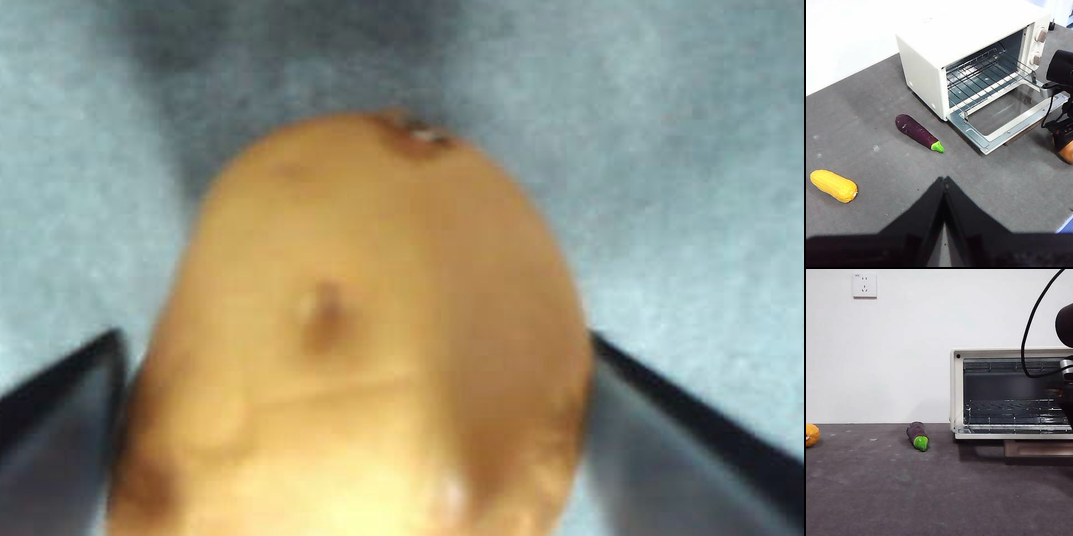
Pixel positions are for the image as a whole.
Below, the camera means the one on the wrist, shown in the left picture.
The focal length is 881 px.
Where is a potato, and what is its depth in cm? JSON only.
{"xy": [348, 381], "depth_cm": 9.5}
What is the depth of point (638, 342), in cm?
15.5
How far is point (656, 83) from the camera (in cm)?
13.6
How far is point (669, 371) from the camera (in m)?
0.16
